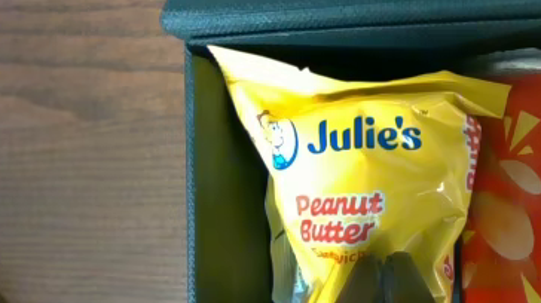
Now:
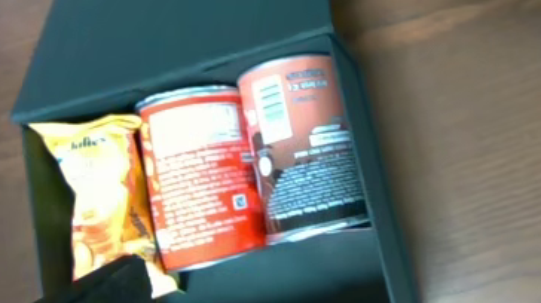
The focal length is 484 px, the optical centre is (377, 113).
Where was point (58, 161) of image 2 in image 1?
[269, 159]
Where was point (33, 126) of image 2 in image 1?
[215, 54]
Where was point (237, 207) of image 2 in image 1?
out of view
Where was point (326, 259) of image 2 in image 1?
out of view
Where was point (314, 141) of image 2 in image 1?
out of view
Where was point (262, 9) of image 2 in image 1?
out of view
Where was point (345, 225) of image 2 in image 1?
out of view
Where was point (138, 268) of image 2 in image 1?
on the gripper
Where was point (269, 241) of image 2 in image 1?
out of view
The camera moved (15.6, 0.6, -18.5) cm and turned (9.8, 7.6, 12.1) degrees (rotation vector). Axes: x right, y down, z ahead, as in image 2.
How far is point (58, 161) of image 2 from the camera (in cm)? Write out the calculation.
Same point in image 1: (269, 159)
Lens distortion: small
Corrected for the turn = (269, 159) rotated by (-9.8, -7.6, -12.1) degrees = (216, 279)
Shift in x = 216 - 58 = 158 px
Pixels from centre = 216 - 377 = -161 px
Depth = (focal length * move right - pixels from centre * move ahead) / shift = (484 * 15.6 - (-161) * (-18.5)) / 158 = (7550.4 - 2978.5) / 158 = 4571.9 / 158 = 28.9 cm
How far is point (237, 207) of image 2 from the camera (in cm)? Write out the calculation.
Same point in image 1: out of view, so can't triangulate
Estimated depth ~ 27.9 cm
